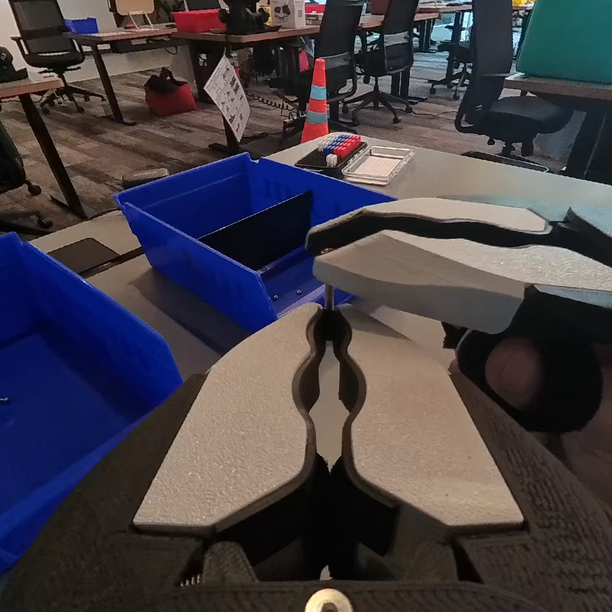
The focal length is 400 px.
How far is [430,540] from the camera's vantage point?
0.193ft

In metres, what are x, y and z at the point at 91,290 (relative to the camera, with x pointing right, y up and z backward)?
(-0.180, 0.010, -0.355)

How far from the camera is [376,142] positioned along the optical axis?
1.004 meters

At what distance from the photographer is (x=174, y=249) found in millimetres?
475

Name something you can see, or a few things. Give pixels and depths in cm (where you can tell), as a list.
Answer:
- grey tabletop (185, 316): 48.7 cm
- thin upright screw (328, 296)

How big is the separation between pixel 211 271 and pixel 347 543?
11.41 inches

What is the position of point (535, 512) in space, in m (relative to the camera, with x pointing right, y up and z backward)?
(0.037, -0.034, -0.060)

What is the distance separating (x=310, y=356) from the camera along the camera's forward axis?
0.329 ft

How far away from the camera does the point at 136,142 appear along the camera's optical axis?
3.768 meters

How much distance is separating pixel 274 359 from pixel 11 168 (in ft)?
7.617

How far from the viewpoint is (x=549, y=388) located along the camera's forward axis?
4.58 inches

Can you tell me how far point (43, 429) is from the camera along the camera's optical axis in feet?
1.192

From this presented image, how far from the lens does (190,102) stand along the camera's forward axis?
4.514m
